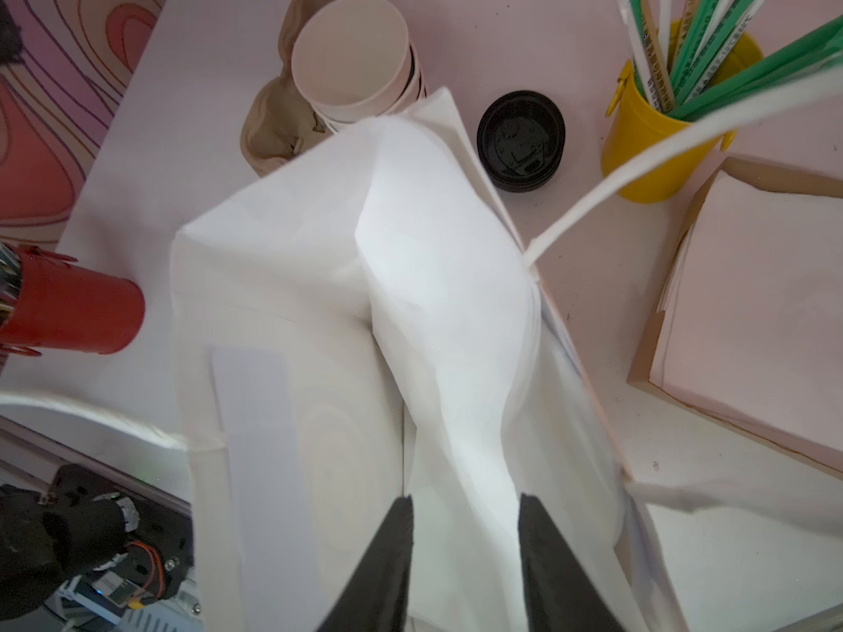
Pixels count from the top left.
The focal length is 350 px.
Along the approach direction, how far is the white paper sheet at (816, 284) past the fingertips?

22.6 centimetres

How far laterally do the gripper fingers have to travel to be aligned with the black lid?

right: 6.0 centimetres

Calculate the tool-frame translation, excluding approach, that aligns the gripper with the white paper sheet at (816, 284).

right: 30.4 centimetres, then down: 2.7 centimetres

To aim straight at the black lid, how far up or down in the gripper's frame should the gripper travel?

up: 8.6 centimetres

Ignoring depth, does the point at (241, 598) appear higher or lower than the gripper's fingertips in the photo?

lower

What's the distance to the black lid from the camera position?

39.0 centimetres

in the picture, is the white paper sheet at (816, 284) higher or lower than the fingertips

higher

